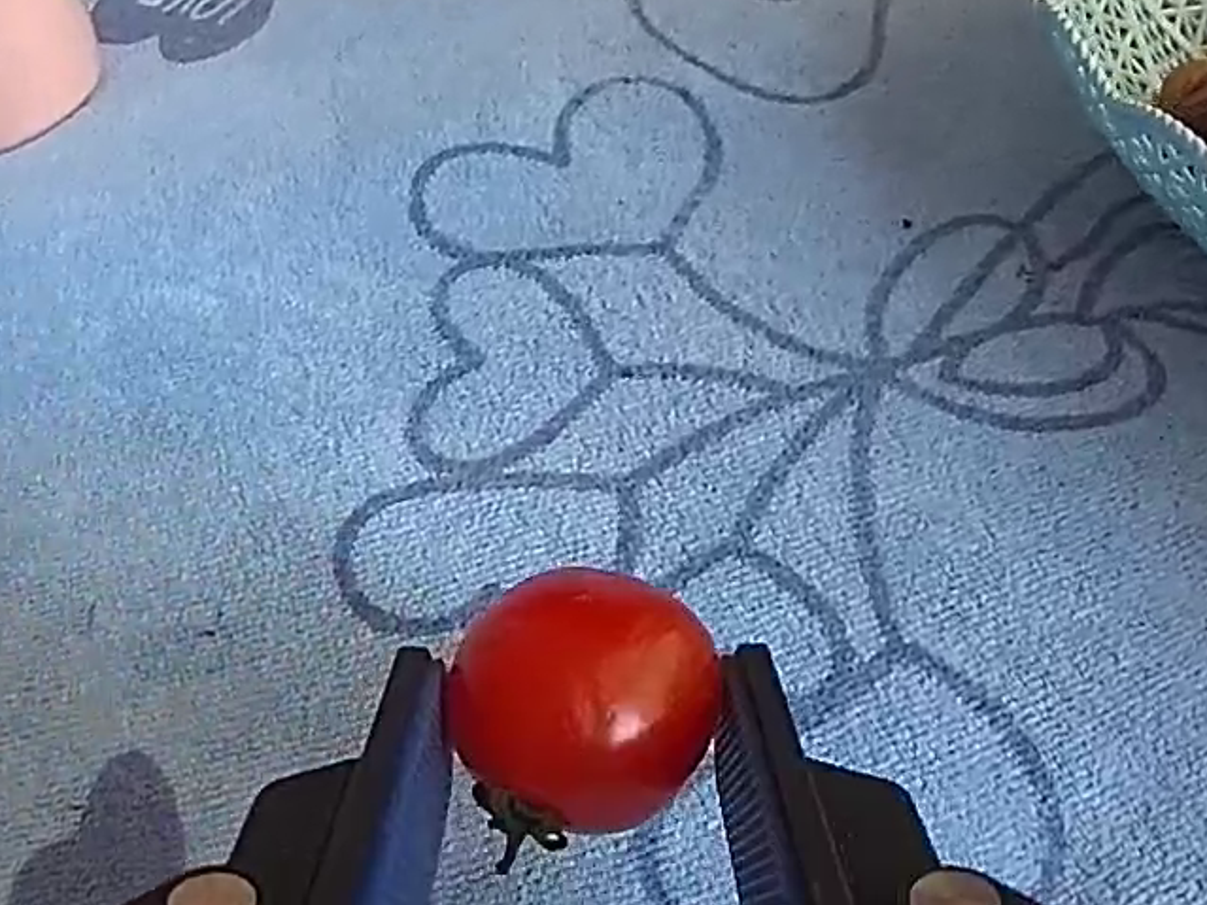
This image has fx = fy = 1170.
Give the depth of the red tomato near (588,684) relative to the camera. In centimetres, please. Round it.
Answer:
11 centimeters
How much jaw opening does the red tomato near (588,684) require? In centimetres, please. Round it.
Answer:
3 centimeters
